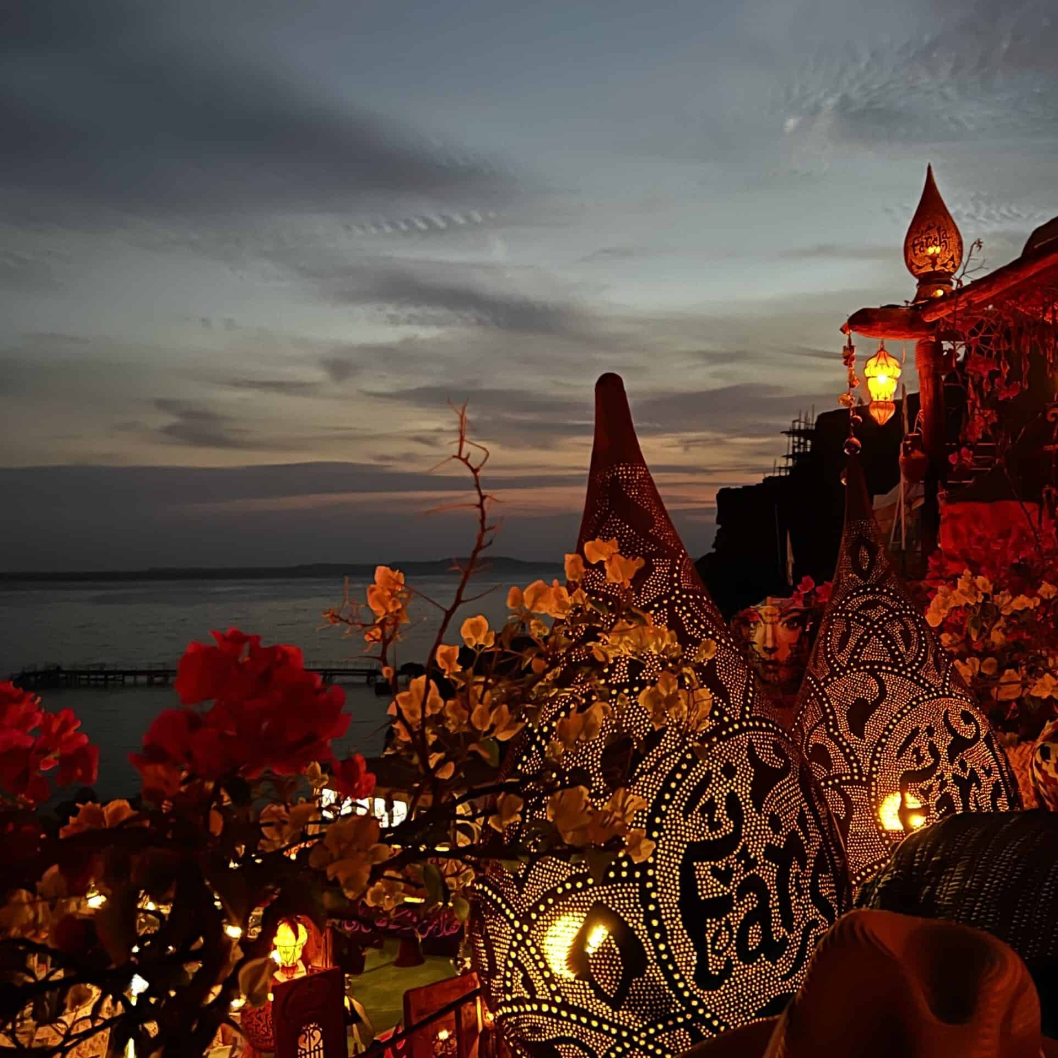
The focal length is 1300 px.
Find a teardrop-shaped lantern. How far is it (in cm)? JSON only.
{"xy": [888, 708], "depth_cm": 294.2}
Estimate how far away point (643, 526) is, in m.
2.532
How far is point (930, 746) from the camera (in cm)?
292.5
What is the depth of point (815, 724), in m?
2.975
